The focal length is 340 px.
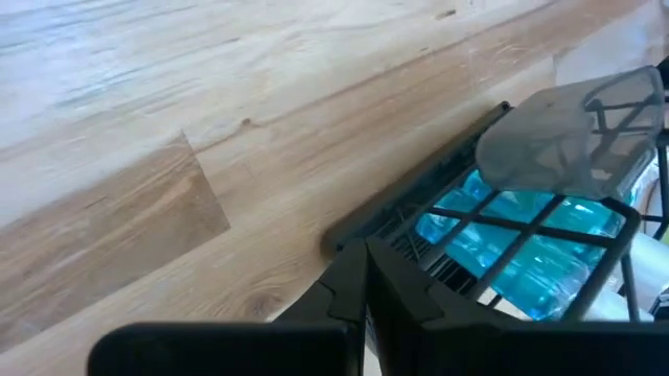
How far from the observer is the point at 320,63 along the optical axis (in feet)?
0.488

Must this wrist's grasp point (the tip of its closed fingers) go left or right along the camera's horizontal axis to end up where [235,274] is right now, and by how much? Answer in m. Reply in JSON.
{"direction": "left", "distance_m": 0.051}

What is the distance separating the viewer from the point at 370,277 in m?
0.085

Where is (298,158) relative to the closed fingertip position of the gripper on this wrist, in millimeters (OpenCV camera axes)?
(-27, -33, 38)

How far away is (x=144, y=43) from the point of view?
11.3 centimetres

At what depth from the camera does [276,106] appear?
140 millimetres

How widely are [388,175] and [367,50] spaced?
0.062m

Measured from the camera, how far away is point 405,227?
0.158 meters

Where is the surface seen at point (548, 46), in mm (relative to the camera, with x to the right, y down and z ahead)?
(155, -106, 246)

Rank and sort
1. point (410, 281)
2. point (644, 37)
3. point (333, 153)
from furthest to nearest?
point (644, 37) → point (333, 153) → point (410, 281)

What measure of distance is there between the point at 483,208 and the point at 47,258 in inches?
6.50

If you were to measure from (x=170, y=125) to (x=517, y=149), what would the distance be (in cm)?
12.4

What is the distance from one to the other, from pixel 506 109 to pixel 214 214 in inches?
7.62

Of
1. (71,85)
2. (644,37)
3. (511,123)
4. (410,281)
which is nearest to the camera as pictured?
(410,281)

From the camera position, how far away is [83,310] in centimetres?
11.1

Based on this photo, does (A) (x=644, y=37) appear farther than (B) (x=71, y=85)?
Yes

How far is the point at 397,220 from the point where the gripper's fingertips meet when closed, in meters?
0.059

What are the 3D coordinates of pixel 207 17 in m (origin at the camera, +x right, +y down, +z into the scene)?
(-0.047, -0.064, 0.123)

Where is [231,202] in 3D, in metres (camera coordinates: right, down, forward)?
(-0.042, 0.004, 0.134)

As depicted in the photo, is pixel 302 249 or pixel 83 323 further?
pixel 302 249

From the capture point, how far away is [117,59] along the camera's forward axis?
0.109 meters

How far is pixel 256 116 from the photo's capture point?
0.136 m

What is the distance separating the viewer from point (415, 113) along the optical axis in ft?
0.596

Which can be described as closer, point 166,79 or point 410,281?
point 410,281

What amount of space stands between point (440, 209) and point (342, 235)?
0.159 feet

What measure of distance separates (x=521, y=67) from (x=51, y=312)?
278mm

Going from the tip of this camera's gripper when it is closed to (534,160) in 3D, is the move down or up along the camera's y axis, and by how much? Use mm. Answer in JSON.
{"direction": "up", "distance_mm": 30}
